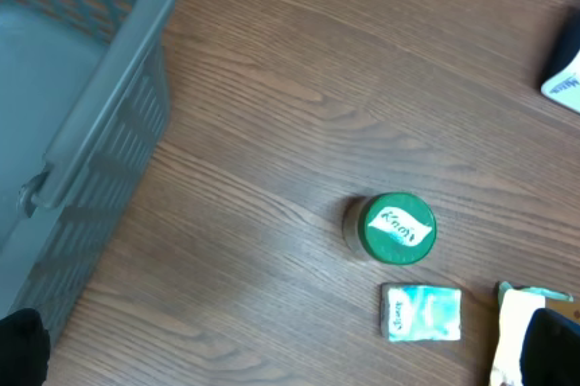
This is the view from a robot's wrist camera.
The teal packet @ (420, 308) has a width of 5.4 cm.
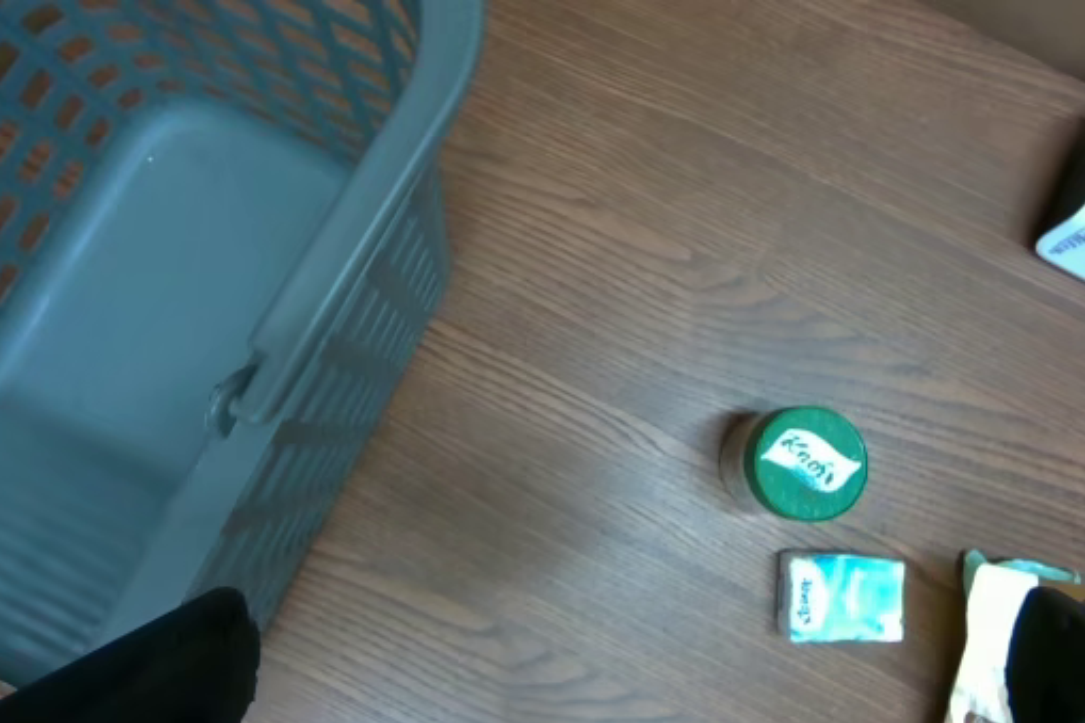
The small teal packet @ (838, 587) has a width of 5.4 cm.
